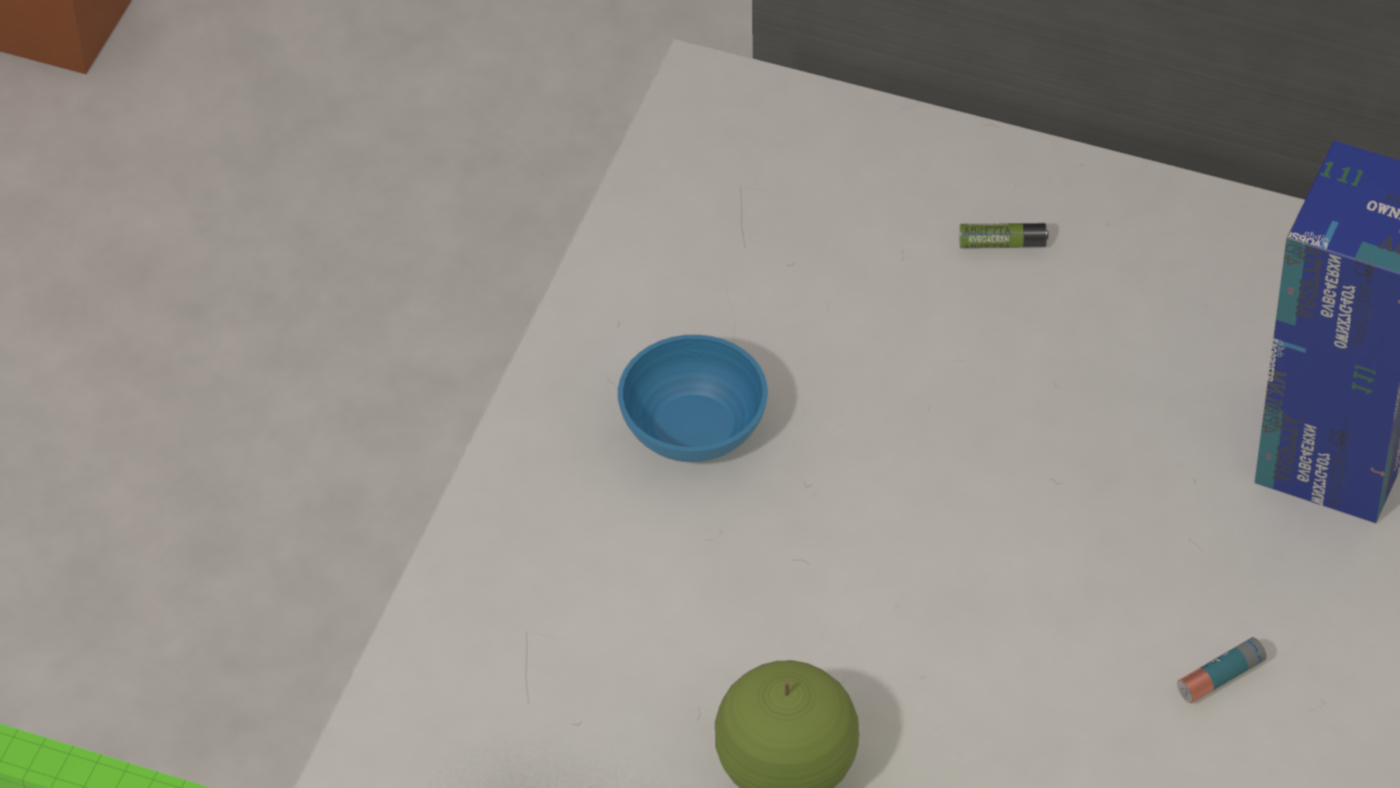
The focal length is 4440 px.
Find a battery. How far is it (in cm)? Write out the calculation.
Pixel: (1003, 235)
Opposite edges: (959, 236), (1048, 234)
Span in the image = √((1048 − 959)² + (236 − 234)²) = 89 px
True span ≈ 5.1 cm
Depth = focal length × true span ÷ span in the image = 4440 × 5.1 ÷ 89 = 254.4 cm
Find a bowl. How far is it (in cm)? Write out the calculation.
Pixel: (692, 397)
Opposite edges: (618, 398), (766, 398)
Span in the image = 766 − 618 = 148 px
True span ≈ 8.2 cm
Depth = focal length × true span ÷ span in the image = 4440 × 8.2 ÷ 148 = 246.0 cm
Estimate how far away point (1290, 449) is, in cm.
242.5
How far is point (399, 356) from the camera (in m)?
3.54
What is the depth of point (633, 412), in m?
2.48
